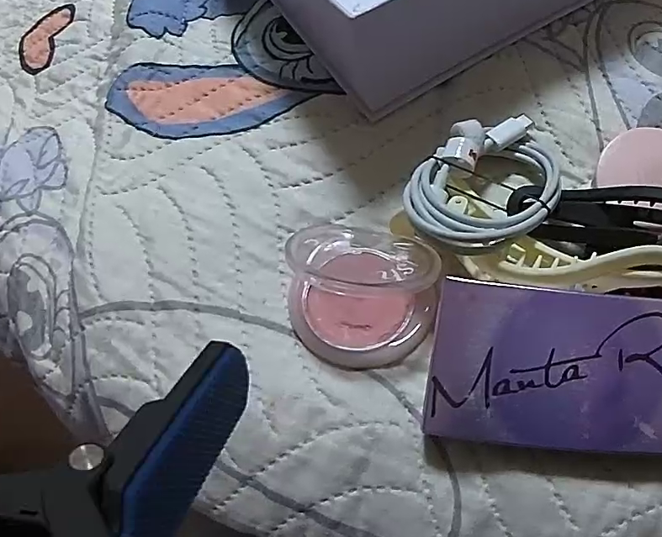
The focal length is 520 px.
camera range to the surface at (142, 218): 0.22 meters
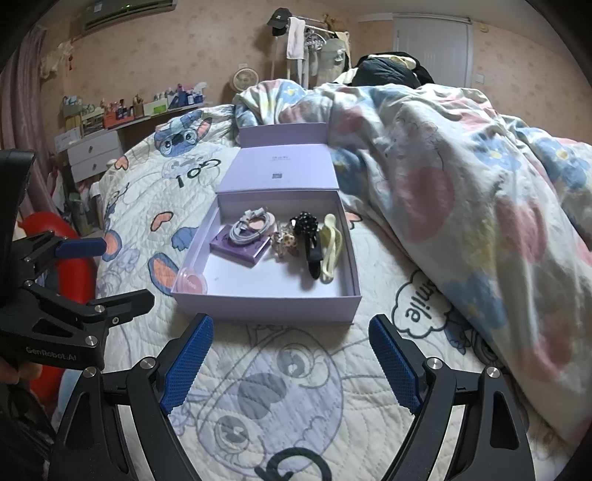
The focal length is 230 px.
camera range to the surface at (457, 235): 0.25 meters
